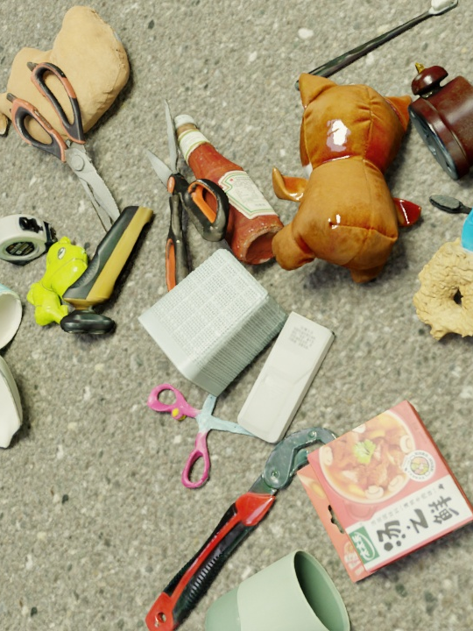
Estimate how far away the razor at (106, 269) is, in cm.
90.5
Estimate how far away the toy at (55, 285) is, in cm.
94.4
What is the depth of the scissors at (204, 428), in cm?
82.7
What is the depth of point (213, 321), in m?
0.750
